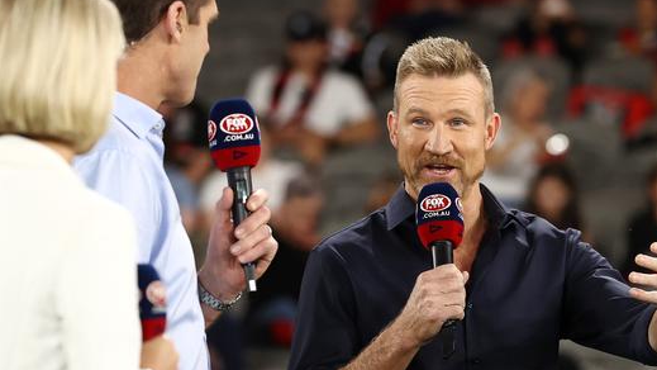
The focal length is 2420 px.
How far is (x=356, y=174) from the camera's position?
14102mm

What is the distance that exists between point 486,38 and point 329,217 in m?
2.35

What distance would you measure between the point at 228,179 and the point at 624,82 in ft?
31.3

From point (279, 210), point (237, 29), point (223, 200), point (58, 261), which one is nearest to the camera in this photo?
point (58, 261)

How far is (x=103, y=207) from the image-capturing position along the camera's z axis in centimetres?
377

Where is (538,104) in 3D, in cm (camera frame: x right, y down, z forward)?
(117, -45, 1350)

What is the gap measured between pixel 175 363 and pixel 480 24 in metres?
12.0

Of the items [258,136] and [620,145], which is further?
[620,145]

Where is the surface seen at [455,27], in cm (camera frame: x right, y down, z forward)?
(82, -102, 1570)

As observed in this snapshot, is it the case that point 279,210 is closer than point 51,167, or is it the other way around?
point 51,167

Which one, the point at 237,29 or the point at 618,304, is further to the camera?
the point at 237,29

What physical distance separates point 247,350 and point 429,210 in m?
7.32

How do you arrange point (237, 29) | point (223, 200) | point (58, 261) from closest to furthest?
point (58, 261) → point (223, 200) → point (237, 29)

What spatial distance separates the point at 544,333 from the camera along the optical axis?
215 inches

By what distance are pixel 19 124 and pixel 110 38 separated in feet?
0.67

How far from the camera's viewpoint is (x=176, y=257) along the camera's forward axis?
470cm

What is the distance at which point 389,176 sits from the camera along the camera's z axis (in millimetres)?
12845

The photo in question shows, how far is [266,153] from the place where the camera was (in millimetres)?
13816

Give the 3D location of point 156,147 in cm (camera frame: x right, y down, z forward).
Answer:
(-35, -8, 495)

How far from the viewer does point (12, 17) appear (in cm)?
379

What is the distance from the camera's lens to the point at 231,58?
55.2 ft

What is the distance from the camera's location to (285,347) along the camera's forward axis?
1244 cm

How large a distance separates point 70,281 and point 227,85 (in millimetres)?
12509
